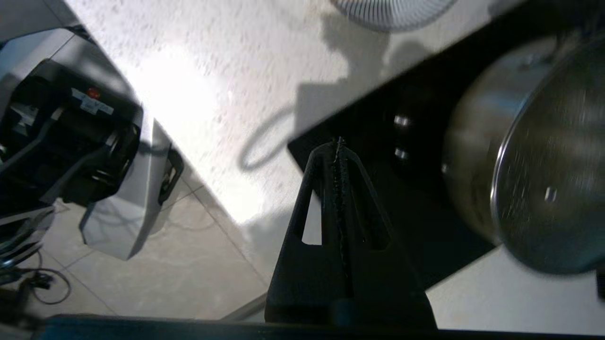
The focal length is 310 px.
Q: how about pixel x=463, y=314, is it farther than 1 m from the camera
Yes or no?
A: No
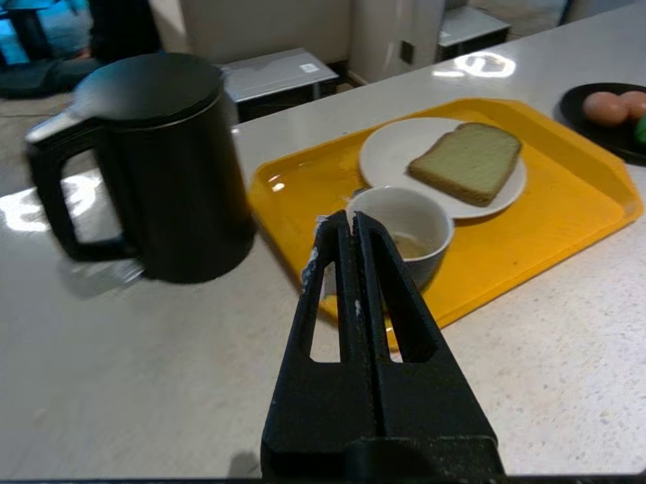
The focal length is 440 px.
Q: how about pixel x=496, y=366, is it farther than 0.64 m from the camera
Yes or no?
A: No
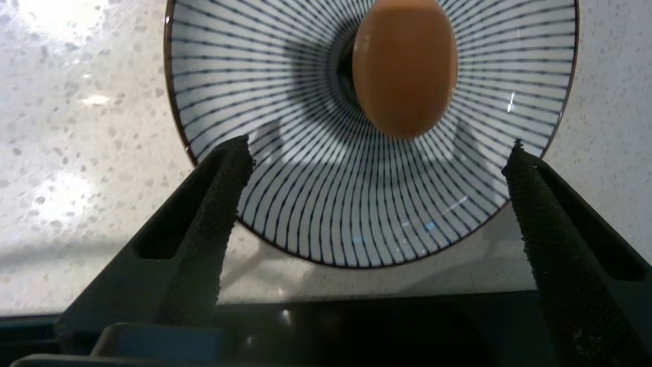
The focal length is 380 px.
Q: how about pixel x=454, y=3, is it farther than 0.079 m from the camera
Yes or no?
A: Yes
